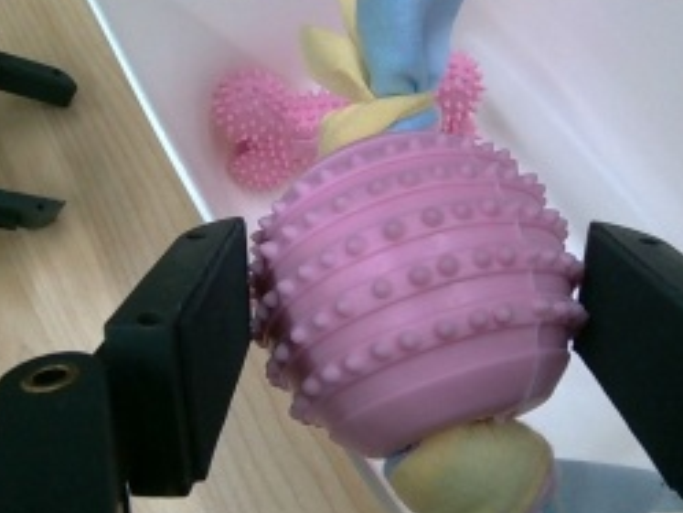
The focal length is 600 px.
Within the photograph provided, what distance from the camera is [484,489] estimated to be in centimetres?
8.4

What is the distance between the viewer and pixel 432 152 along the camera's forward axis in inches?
3.63

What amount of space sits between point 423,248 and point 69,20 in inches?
13.37

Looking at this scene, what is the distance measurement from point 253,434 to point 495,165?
20.4 centimetres

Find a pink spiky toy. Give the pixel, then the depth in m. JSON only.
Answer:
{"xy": [261, 122], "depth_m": 0.258}

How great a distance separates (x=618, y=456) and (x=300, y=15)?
0.756 feet

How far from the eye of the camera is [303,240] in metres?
0.093

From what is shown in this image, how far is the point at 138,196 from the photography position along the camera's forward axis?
306 mm

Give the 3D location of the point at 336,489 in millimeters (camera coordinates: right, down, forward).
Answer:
(-2, 98, 254)

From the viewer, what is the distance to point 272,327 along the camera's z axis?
3.82 inches

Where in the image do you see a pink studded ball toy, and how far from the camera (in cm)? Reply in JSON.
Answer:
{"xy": [418, 305], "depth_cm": 8.2}

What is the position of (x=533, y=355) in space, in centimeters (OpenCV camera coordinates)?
(2.7, 1.4, 8.3)

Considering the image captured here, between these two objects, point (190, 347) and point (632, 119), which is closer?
point (190, 347)

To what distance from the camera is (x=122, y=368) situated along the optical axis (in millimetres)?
71

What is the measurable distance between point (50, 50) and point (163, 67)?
0.167 meters

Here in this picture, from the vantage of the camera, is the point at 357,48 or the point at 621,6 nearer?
the point at 357,48

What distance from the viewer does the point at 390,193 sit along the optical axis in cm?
8.9

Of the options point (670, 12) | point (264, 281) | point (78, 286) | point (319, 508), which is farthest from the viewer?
point (78, 286)

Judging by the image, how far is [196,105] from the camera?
0.813 feet
